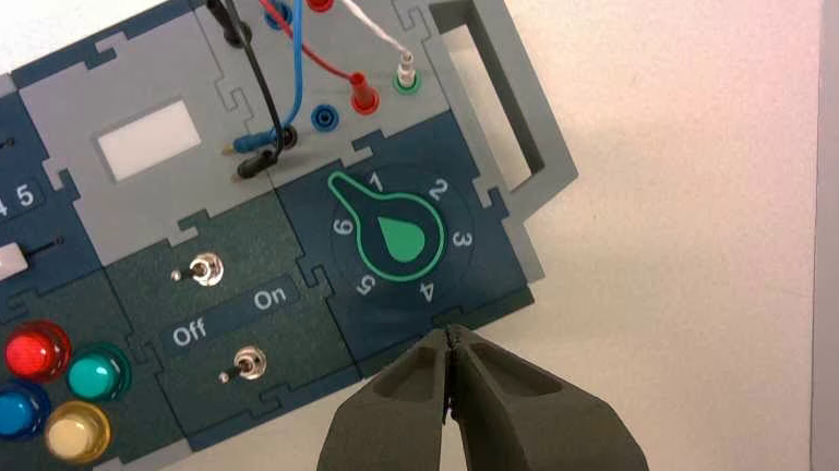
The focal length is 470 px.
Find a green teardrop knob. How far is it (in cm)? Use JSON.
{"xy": [402, 236], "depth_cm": 21.7}
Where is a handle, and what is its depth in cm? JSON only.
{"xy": [508, 98], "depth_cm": 24.3}
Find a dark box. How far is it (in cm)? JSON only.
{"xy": [290, 229], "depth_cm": 23.6}
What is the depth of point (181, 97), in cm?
23.3
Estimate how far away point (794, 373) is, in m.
0.330
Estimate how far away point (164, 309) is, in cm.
23.8
